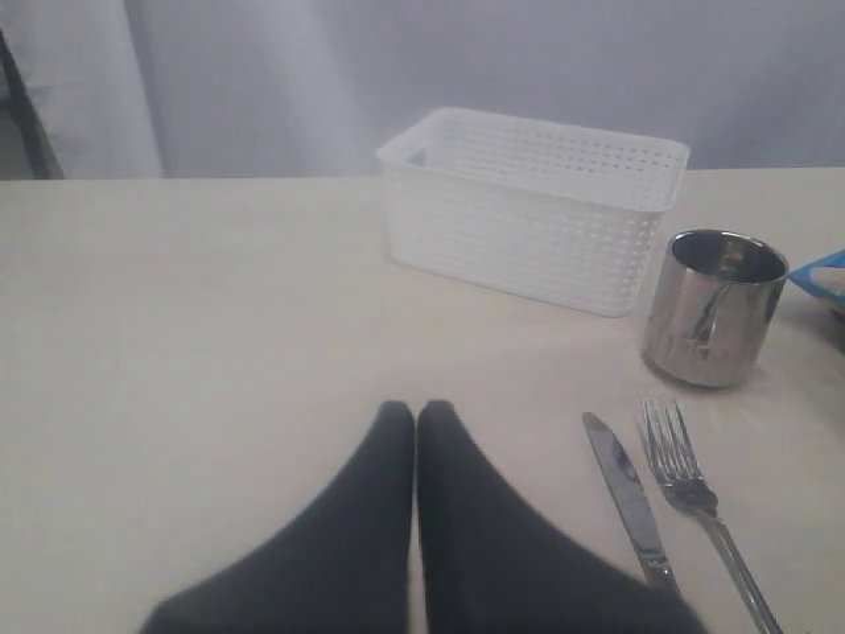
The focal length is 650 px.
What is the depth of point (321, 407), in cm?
39.4
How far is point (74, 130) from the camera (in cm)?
74.7
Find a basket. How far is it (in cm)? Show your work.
Position in the image: (528, 198)
Endpoints: (382, 169), (656, 232)
Size in the image = √((656 - 382)² + (232 - 169)²) = 281 px
Actual size ≈ 19.8 cm
Distance = focal length · actual size / size in the image = 650 · 19.8 / 281 = 45.8 cm
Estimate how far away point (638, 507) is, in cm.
33.2
